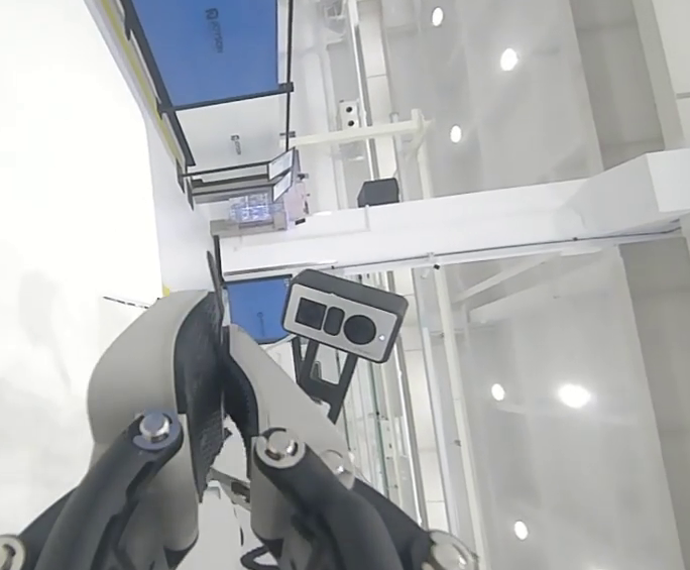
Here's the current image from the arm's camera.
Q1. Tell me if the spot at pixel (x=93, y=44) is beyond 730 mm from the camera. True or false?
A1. false

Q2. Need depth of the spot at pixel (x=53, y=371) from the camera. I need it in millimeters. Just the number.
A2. 290

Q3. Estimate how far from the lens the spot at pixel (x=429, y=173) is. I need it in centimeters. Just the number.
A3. 623.4

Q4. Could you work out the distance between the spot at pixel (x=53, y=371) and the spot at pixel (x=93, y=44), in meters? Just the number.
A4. 0.380

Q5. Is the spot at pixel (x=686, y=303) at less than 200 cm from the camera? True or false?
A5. false

